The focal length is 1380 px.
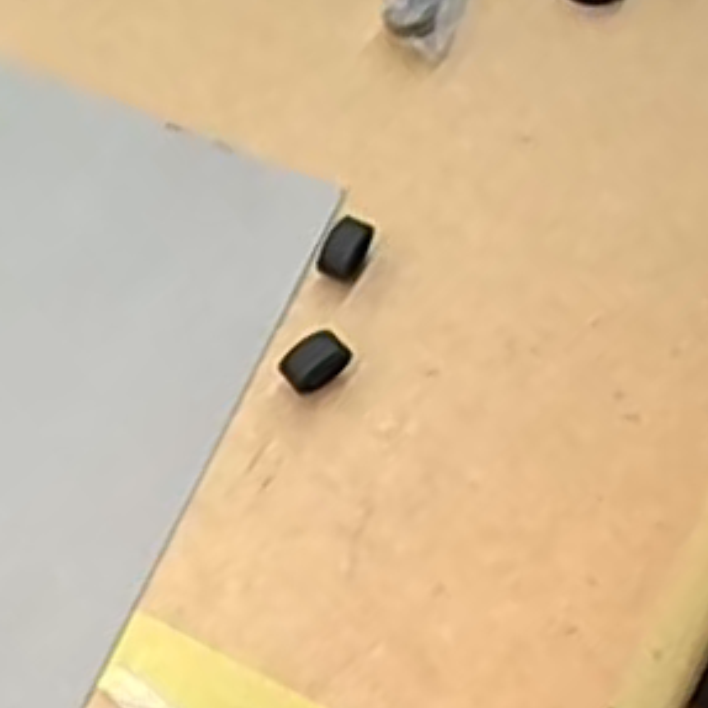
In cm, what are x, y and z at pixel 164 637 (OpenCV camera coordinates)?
(-5.1, 7.6, 36.4)

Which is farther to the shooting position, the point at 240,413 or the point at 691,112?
the point at 691,112

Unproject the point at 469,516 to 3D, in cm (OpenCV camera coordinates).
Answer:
(3.3, 4.6, 39.1)

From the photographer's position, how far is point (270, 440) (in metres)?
0.402

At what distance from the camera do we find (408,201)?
45.0 centimetres

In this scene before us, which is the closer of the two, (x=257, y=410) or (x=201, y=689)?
(x=201, y=689)

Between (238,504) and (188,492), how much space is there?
0.048ft

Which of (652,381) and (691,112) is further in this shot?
(691,112)

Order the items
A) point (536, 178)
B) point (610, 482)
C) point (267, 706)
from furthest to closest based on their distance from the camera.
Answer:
point (536, 178) > point (610, 482) > point (267, 706)

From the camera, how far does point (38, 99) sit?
0.463m

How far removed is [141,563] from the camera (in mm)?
375

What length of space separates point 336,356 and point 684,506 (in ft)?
0.354

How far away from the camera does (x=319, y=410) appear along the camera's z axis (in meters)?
0.408

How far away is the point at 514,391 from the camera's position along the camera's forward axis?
416mm

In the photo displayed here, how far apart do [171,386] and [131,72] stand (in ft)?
0.430

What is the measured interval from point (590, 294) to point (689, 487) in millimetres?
72

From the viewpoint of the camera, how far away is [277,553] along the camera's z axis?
381 millimetres

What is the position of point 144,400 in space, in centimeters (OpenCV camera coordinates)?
(-6.2, 1.4, 40.4)

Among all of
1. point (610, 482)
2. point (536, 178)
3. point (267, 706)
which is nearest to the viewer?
point (267, 706)

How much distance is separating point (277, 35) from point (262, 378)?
146mm

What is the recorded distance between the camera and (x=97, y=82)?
0.480 metres

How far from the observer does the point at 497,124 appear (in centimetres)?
47.7

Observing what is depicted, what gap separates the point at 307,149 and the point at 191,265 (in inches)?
2.46
